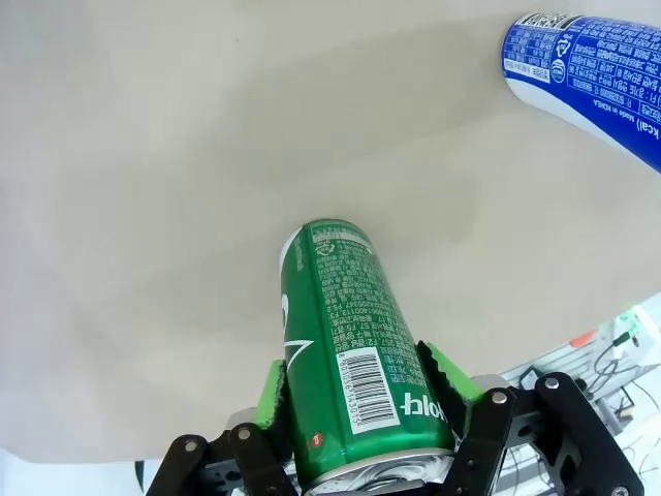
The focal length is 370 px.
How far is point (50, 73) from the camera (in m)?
0.129
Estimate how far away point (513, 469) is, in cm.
69.6
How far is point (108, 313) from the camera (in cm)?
21.9
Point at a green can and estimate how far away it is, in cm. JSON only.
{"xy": [370, 426], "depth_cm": 9.0}
